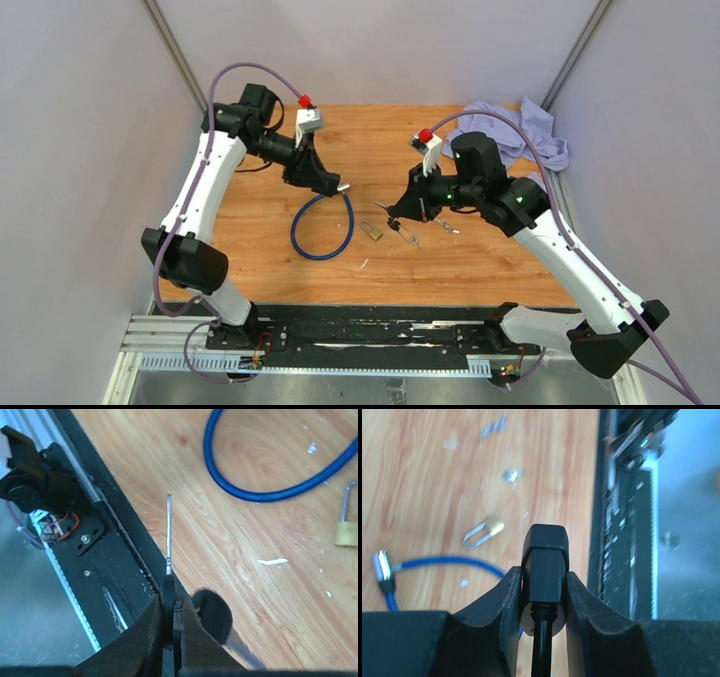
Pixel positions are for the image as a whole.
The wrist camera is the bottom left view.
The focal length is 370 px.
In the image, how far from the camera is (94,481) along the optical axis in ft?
1.904

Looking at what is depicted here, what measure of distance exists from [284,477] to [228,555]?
114 millimetres

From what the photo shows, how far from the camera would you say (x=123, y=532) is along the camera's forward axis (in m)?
0.541

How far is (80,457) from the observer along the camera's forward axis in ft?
1.976

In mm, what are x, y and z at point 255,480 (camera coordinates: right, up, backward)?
(94, 76, -448)

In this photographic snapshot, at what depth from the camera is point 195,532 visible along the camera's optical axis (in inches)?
18.80

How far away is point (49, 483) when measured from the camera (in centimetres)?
52.0

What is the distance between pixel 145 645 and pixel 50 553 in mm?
541

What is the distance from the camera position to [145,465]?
0.533 m

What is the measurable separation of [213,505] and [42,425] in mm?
372

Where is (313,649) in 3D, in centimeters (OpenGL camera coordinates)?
(14.5, -11.5, -38.9)

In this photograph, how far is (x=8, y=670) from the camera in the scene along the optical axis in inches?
1.35

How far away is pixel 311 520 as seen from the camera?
410 mm

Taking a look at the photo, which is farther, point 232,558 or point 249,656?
point 232,558

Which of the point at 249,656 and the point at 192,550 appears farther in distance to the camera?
the point at 192,550

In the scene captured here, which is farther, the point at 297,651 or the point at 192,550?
the point at 192,550

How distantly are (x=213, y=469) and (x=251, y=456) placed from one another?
0.049 m

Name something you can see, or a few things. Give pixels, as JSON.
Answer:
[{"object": "thin flat key", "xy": [169, 524]}]
